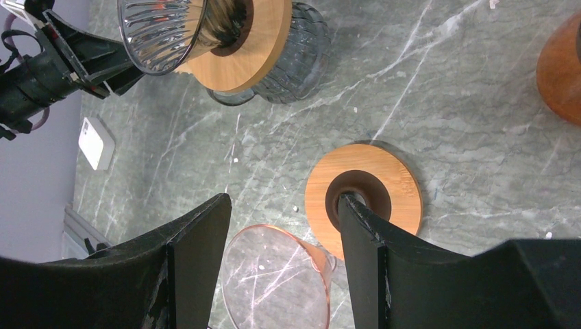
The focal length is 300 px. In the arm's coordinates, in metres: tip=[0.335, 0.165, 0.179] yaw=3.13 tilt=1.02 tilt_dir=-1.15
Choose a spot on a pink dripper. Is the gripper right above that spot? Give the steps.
Pink dripper: at (274, 275)
Where the gripper would land: (386, 185)
Gap right in the image ~ -0.145 m
Gap up in the image ~ -0.117 m
Image right, in the arm's axes = (cos(yaw), sin(yaw)) = (cos(3.13), sin(3.13)) = (-1.000, 0.012)
Image up, in the arm's axes = (-sin(yaw), cos(yaw)) = (-0.012, -1.000)
Move = gap right * image right + gap up * image up = -0.145 * (-1.000, 0.012) + (-0.117) * (-0.012, -1.000) = (0.146, 0.115) m
New position = tip + move = (0.335, 0.165) + (0.146, 0.115) = (0.481, 0.280) m
Length of the move = sqrt(0.146**2 + 0.115**2) = 0.186 m
Lined up (within 0.02 m)? 0.186 >= 0.02, so no
